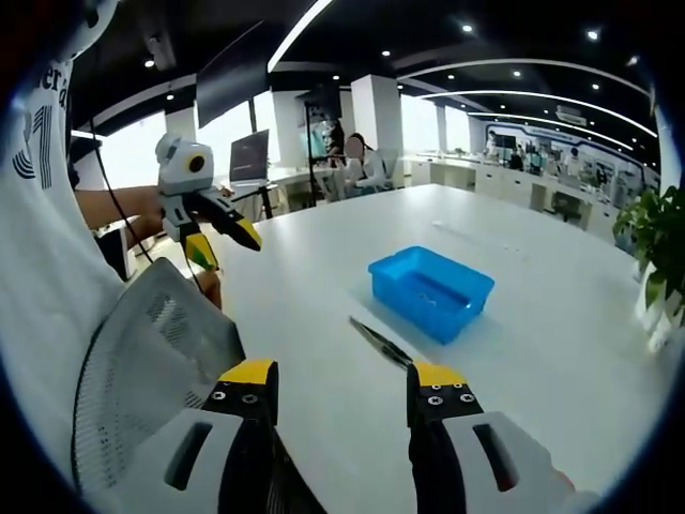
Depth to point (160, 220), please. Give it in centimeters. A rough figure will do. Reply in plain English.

Somewhere near 23 cm.

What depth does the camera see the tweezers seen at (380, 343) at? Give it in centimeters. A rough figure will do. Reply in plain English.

I'd say 28 cm.

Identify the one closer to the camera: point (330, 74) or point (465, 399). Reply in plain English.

Going with point (465, 399).

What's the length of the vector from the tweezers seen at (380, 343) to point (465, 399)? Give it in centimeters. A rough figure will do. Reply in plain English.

My estimate is 22 cm.

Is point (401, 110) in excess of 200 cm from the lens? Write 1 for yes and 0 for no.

1

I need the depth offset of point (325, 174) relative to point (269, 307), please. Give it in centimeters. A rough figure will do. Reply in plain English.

196 cm behind.

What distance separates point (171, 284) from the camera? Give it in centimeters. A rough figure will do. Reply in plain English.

About 24 cm.

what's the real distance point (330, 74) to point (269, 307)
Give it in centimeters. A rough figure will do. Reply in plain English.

Around 470 cm.

